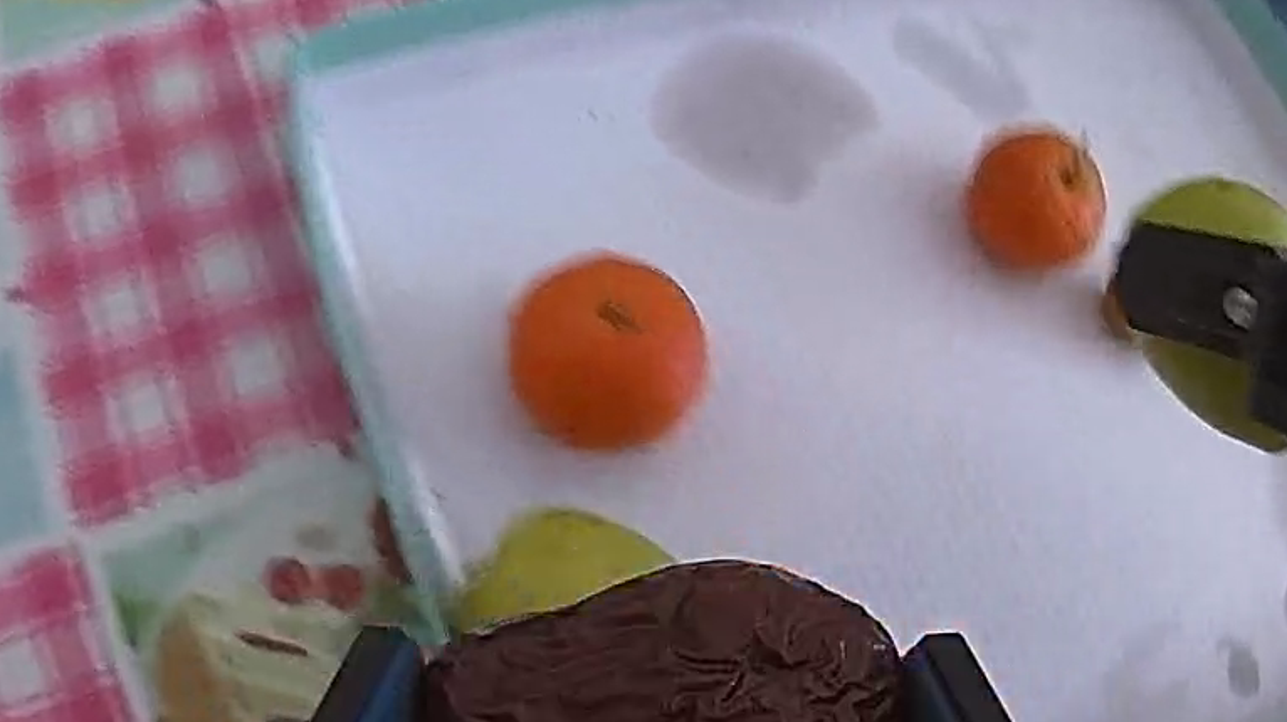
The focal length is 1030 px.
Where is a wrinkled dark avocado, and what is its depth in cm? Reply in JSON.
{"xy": [693, 714], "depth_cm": 10.4}
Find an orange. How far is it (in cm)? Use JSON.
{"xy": [609, 341], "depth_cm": 19.2}
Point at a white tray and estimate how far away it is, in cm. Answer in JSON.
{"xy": [926, 434], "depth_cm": 23.2}
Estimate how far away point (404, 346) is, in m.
0.219
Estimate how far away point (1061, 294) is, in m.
0.255
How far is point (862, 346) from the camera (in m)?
0.238
